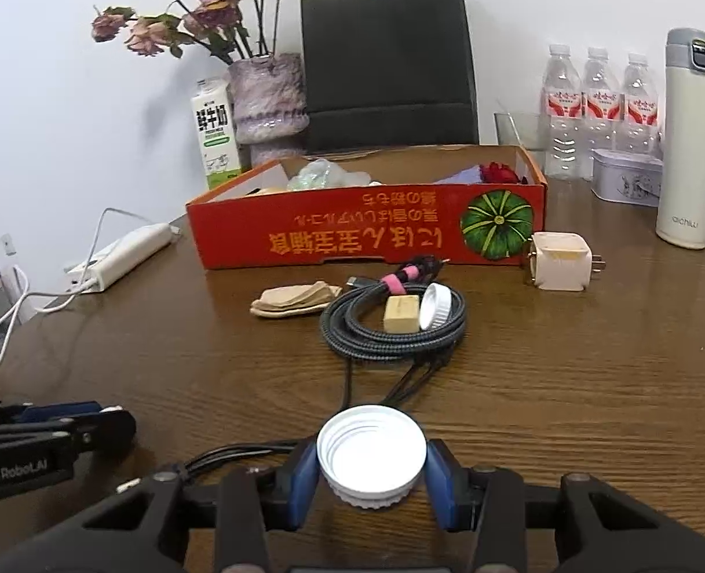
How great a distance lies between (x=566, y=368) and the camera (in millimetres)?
219

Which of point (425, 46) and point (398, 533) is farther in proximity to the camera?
point (425, 46)

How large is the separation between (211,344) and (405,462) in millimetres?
208

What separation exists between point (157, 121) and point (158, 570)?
1.03 m

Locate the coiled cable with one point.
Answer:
[392, 349]

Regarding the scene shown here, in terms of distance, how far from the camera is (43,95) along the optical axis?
934mm

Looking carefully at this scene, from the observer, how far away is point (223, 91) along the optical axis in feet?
2.29

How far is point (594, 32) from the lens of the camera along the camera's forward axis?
548 millimetres

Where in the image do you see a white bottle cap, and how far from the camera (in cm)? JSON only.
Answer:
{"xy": [371, 457], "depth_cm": 12.2}

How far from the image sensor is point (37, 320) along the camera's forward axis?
0.41 meters

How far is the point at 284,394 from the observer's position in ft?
0.75

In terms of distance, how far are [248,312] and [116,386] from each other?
0.380ft

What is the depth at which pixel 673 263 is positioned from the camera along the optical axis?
0.33 meters

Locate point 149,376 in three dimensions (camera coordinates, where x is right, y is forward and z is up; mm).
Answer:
(-139, 266, -57)

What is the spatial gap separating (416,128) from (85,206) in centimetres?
96.6

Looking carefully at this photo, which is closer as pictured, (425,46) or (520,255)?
(520,255)

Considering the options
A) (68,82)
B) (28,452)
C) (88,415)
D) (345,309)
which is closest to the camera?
(28,452)

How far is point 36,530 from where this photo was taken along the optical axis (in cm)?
15.2

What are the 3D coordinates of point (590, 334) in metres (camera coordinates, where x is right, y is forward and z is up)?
(0.152, 0.246, -0.027)
